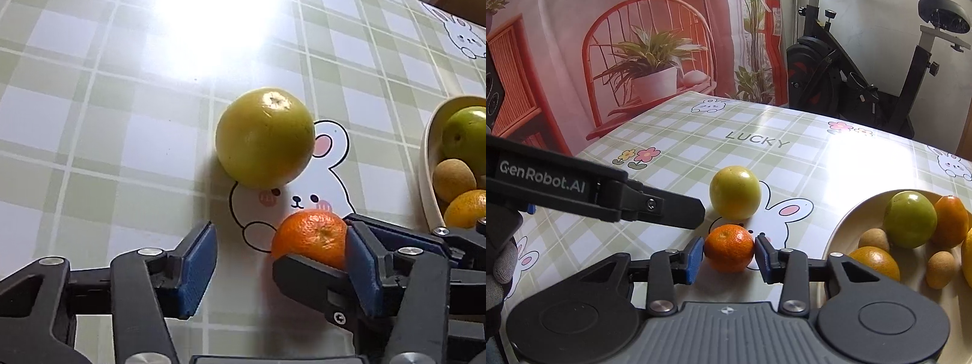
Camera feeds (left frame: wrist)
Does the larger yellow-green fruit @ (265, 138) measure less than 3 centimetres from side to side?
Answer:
Nope
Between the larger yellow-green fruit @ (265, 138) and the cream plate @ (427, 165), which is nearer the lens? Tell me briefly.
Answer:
the larger yellow-green fruit
